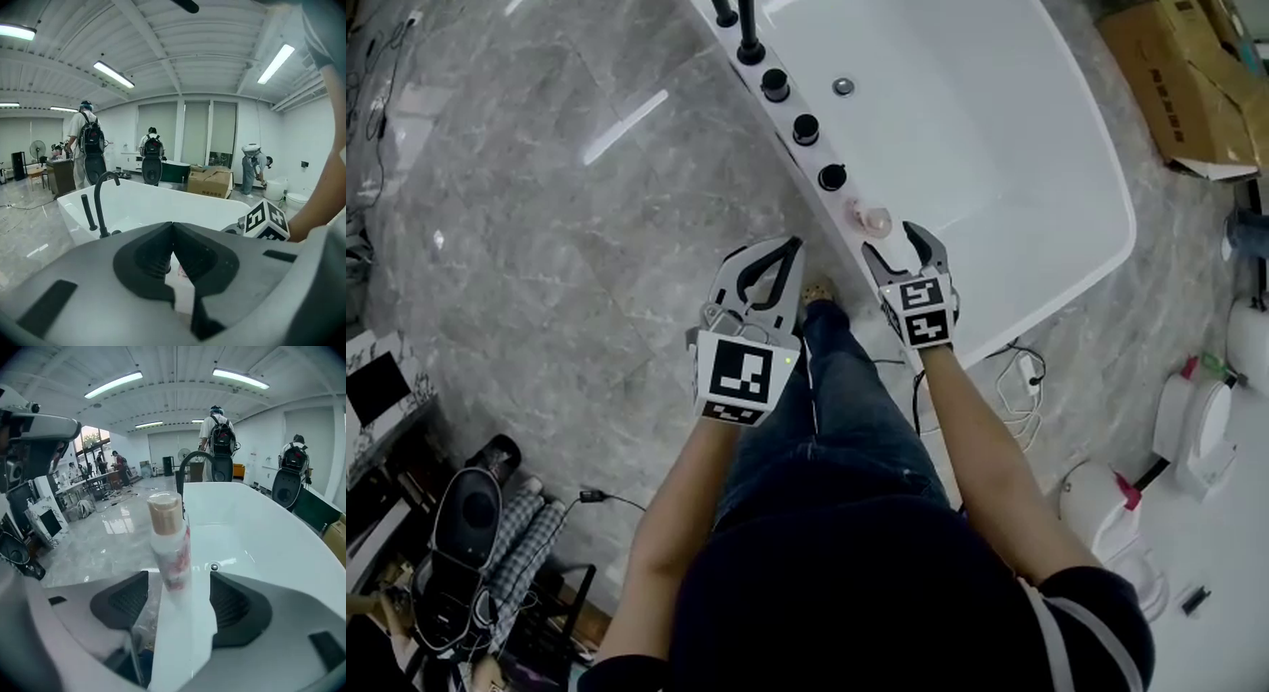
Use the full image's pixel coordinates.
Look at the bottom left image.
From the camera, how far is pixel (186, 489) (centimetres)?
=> 108.0cm
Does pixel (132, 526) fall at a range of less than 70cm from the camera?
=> No
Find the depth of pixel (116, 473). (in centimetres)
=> 387.5cm
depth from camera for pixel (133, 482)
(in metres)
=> 4.905m
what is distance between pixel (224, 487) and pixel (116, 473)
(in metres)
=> 4.429m
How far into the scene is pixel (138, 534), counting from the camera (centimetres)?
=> 134.5cm
